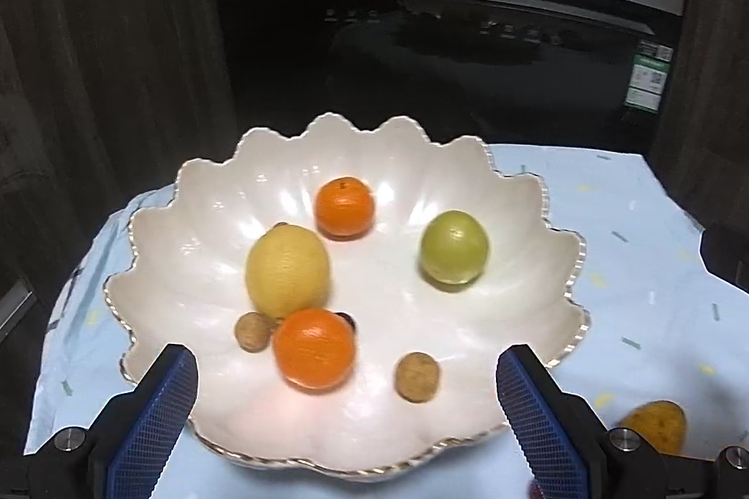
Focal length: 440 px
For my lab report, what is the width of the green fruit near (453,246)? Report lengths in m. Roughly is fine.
0.05 m
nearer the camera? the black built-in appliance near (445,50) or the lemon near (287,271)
the lemon
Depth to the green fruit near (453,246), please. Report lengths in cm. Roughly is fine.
28 cm
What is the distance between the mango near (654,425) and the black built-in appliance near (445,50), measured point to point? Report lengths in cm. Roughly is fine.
44 cm
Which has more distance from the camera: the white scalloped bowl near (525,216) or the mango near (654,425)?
the white scalloped bowl
